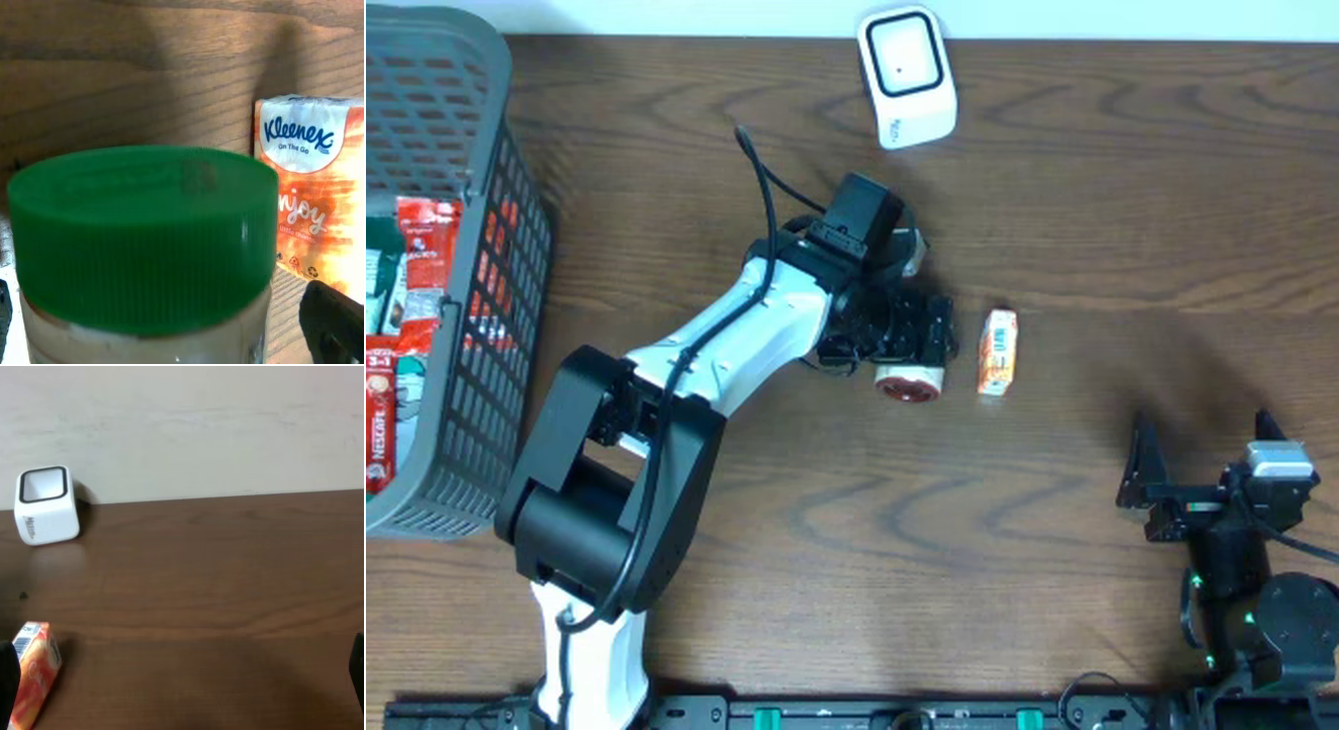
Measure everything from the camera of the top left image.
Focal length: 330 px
distance camera to the point at <324, 48> - 6 inches
depth reading for the green-lidded jar located at <142, 238> - 2 inches
the point at <236, 110> observed depth - 5 inches
distance camera to the point at <278, 151> - 5 inches
depth to the point at <338, 154> - 5 inches
depth to the point at <283, 199> - 5 inches
camera-to-point at <357, 163> distance - 4 inches
real distance the point at <42, 329> to the point at <357, 163> - 4 inches
